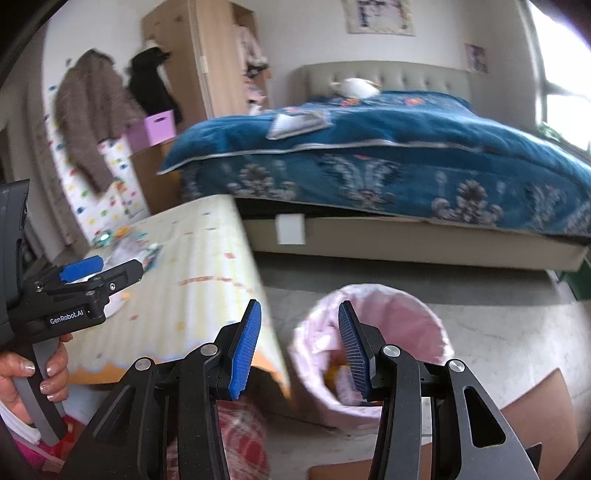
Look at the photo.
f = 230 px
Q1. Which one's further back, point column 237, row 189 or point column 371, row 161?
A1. point column 237, row 189

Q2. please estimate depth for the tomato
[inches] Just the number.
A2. No tomato in this image.

